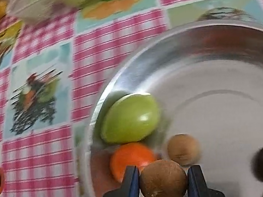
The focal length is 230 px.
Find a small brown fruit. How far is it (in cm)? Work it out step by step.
Position in the image: (182, 149)
Edge pixels: (168, 153), (198, 145)
Span in pixels = sqrt((198 - 168)^2 + (153 - 145)^2) = 31 px
Real span: about 2.6 cm
Depth = focal length * real span / span in pixels = 230 * 2.6 / 31 = 19.3 cm
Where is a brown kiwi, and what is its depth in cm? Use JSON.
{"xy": [163, 182], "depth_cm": 11.3}
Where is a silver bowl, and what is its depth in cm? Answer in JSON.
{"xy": [221, 36], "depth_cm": 21.1}
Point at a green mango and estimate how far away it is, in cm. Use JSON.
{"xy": [130, 118], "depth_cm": 19.0}
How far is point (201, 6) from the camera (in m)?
0.257
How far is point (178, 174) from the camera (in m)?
0.115
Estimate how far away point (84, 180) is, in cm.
18.0
